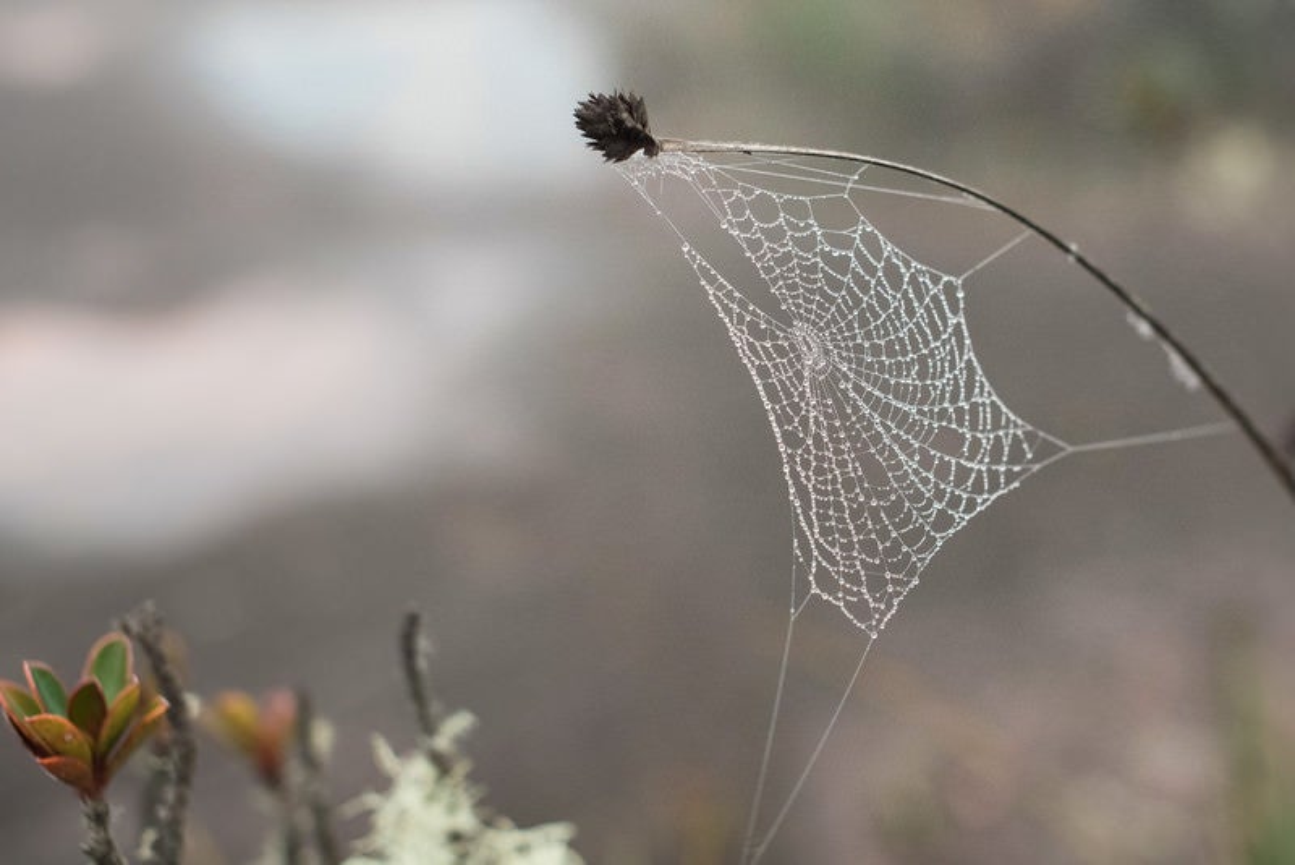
What's the range from the camera to the green leaf @ (138, 734)? Answer in a sentence.
The green leaf @ (138, 734) is at a depth of 0.214 m.

Which lies at a shorter distance from the camera: the dark seed head @ (615, 125) or the plant stem @ (420, 689)? Answer in a sentence.
In this photo, of the dark seed head @ (615, 125) and the plant stem @ (420, 689), the one closer to the camera is the dark seed head.

Estimate the real-world distance between the green leaf @ (138, 734) and the dark seed head @ (615, 125). Answer in a sentence.
The straight-line distance between the green leaf @ (138, 734) and the dark seed head @ (615, 125) is 0.098 m.

Would the small plant @ (254, 729) go between two walls 0.026 m apart? Reply YES or NO.
YES

How wide is the dark seed head @ (615, 125), so I know how far to open the claw? Answer in a sentence.
The dark seed head @ (615, 125) is roughly 0.010 m across.

